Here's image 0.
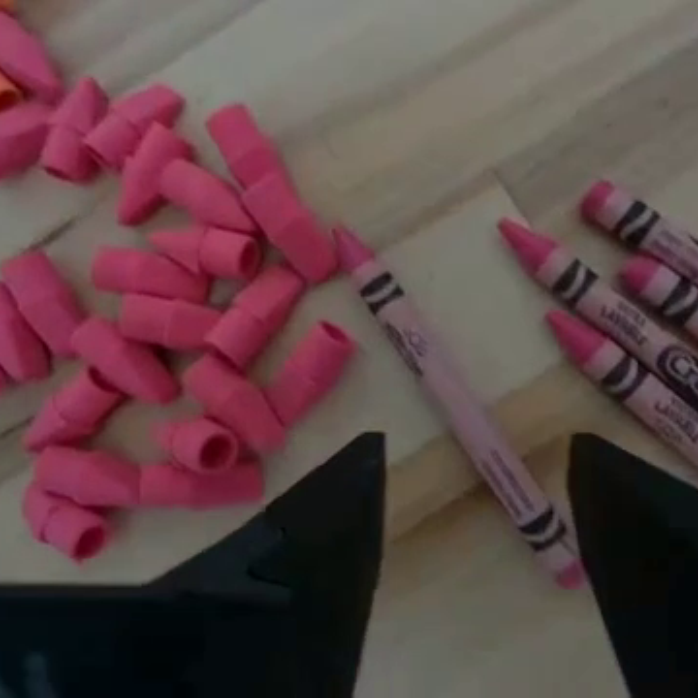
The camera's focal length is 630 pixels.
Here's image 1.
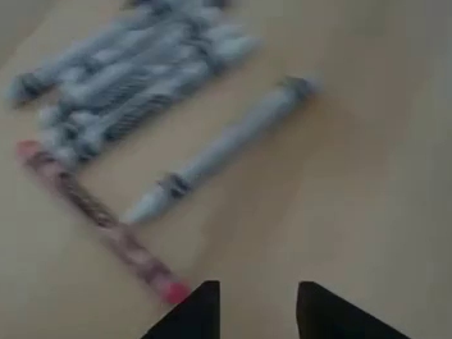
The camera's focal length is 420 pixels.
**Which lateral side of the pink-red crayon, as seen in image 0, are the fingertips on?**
left

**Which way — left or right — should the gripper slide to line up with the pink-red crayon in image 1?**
left

